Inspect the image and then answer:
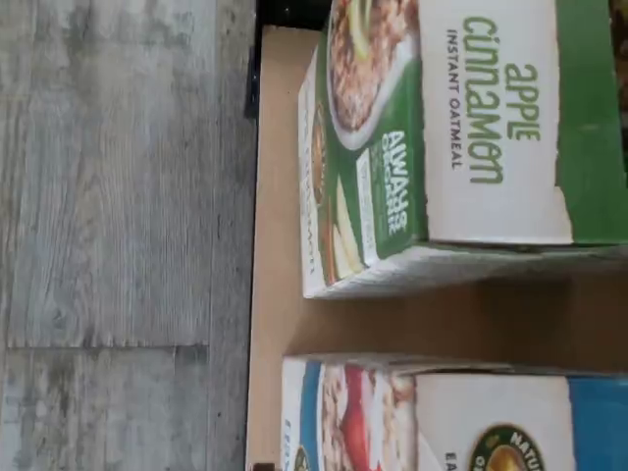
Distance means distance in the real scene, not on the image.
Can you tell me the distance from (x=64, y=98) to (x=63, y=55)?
0.111 feet

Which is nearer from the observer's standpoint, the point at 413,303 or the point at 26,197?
the point at 413,303

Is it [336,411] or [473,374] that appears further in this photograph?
[336,411]

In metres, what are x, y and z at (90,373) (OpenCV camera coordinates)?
(-0.157, 0.086, 0.403)

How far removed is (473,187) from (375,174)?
0.036m

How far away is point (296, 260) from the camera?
1.167 ft

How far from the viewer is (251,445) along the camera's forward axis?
33.7 centimetres

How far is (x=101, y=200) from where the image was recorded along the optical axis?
1.393 ft

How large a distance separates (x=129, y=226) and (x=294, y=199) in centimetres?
13.7

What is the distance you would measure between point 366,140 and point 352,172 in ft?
0.067

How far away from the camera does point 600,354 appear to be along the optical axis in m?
0.362

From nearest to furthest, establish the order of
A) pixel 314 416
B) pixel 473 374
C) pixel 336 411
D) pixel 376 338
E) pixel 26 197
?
pixel 473 374, pixel 336 411, pixel 314 416, pixel 376 338, pixel 26 197

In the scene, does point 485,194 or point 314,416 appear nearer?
point 485,194

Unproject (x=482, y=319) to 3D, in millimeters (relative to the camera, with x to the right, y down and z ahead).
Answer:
(97, 44, 360)

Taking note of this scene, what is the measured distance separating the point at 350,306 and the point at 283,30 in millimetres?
179

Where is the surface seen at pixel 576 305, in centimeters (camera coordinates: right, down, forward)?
(15.7, 3.7, 36.8)

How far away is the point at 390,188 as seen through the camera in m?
0.170

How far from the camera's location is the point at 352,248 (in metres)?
0.219

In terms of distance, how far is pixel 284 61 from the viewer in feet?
1.228

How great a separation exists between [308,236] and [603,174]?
6.75 inches

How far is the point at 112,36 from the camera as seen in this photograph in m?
0.447

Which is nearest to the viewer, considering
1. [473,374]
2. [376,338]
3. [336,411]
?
[473,374]

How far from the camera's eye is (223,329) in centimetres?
42.0
